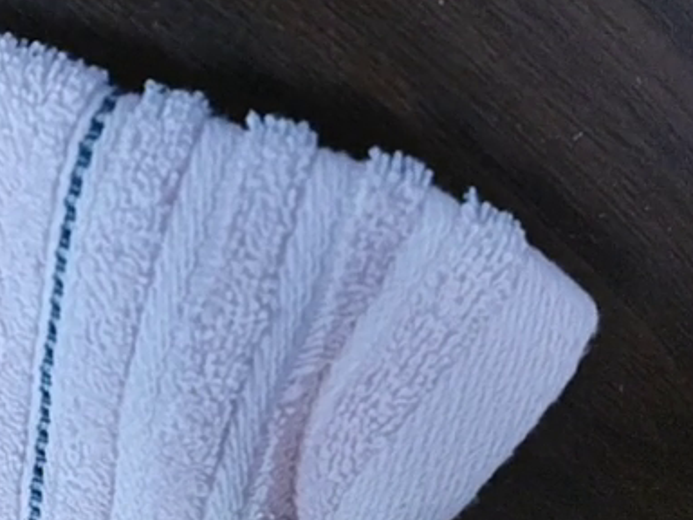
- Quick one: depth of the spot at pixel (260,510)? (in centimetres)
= 8.9
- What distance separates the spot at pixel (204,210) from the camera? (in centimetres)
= 7.9
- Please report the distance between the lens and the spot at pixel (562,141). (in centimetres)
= 8.7
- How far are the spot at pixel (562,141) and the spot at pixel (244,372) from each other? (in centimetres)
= 5.8
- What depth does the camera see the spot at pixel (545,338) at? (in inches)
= 3.3
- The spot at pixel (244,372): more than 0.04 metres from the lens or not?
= Yes
